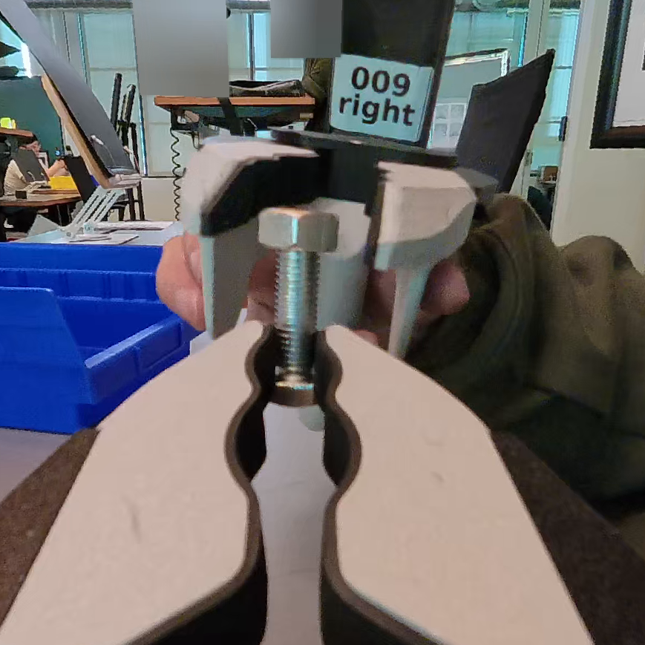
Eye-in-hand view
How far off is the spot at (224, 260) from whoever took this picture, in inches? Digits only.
6.9
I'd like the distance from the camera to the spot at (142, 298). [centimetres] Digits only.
56.7
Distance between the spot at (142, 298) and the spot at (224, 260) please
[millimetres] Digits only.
417
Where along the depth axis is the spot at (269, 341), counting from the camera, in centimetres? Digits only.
12.0
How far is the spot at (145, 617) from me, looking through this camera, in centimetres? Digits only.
6.3
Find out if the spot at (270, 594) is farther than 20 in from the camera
No
